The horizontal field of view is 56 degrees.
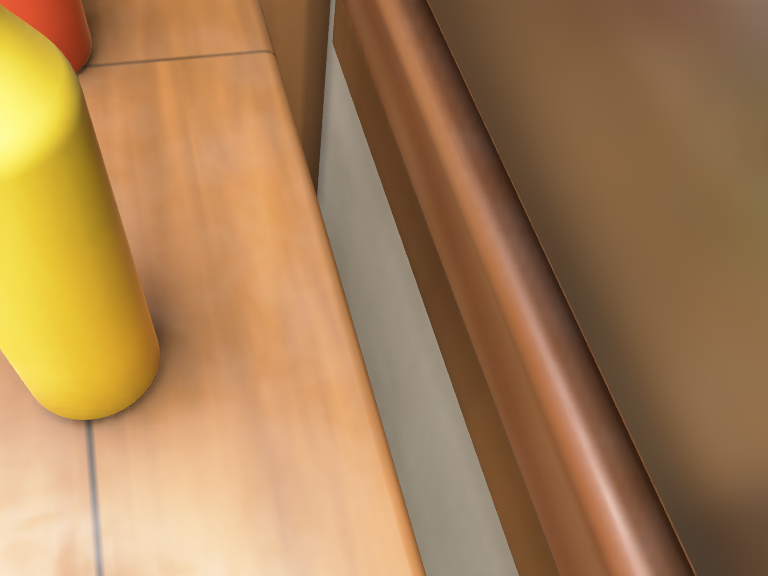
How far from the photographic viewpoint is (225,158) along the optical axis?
394 mm

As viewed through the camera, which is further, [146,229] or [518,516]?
[518,516]

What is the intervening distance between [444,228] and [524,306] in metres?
0.082

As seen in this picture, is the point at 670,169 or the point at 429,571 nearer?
the point at 670,169

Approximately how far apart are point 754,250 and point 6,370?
29.5 centimetres

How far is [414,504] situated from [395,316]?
0.258m

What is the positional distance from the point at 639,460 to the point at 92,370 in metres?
0.215

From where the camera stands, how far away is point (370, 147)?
0.639 meters

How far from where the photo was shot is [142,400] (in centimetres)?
31.5

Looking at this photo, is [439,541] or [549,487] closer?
[549,487]

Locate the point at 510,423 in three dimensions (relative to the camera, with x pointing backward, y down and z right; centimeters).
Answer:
(-34.1, 6.4, 6.0)

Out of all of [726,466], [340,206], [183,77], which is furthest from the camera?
[340,206]

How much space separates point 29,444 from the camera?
29.9cm

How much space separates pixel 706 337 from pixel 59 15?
352 millimetres

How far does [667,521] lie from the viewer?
274 millimetres

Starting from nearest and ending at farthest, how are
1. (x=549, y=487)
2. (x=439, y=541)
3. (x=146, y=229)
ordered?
(x=549, y=487) → (x=146, y=229) → (x=439, y=541)

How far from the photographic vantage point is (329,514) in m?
0.299

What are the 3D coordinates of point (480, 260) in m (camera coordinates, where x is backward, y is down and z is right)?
(-0.343, -0.013, 0.046)

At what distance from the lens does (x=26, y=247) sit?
20.3 centimetres

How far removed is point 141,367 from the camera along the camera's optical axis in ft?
0.978

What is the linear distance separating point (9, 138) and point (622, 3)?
175mm

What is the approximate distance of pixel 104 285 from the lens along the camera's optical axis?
0.790 ft

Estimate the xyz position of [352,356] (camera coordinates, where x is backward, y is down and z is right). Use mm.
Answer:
(-340, 32, -15)
